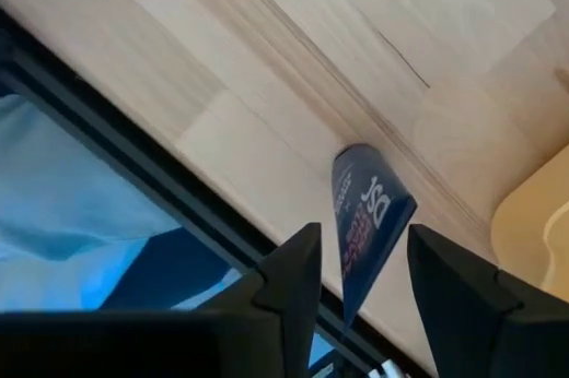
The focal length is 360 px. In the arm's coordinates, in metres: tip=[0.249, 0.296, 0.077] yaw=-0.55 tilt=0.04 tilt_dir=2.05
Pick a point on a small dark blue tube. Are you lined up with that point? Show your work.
Small dark blue tube: pixel (367, 224)
Going straight down, the gripper lands at: (369, 239)
Gap right in the image ≈ -0.001 m
Gap up in the image ≈ 0.003 m
Image right, in the arm's axes = (cos(yaw), sin(yaw)) = (cos(-0.55), sin(-0.55)) = (0.853, -0.523)
Image up, in the arm's axes = (-sin(yaw), cos(yaw)) = (0.523, 0.853)
Move = gap right × image right + gap up × image up = -0.001 × (0.853, -0.523) + 0.003 × (0.523, 0.853) = (0.001, 0.003) m
Goal = tip + move = (0.249, 0.296) + (0.001, 0.003) = (0.250, 0.299) m
Length of the move = √(0.001² + 0.003²) = 0.003 m
Lined up (within 0.02 m)? 0.003 < 0.02, so yes
